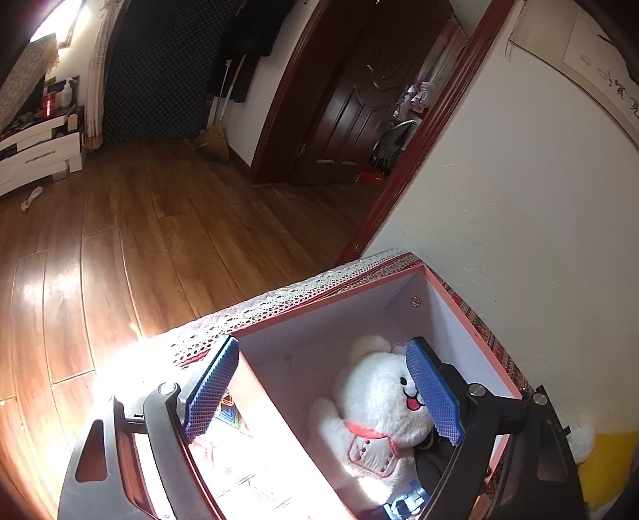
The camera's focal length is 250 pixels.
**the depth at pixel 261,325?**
Approximately 214 millimeters

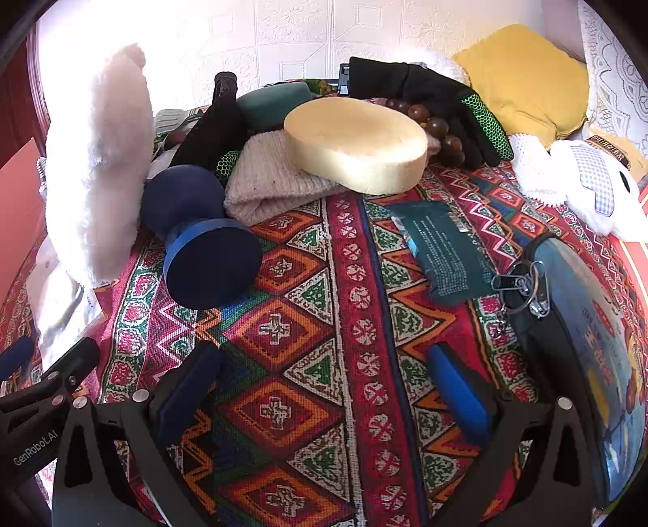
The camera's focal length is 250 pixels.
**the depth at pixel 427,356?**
Approximately 77 millimeters

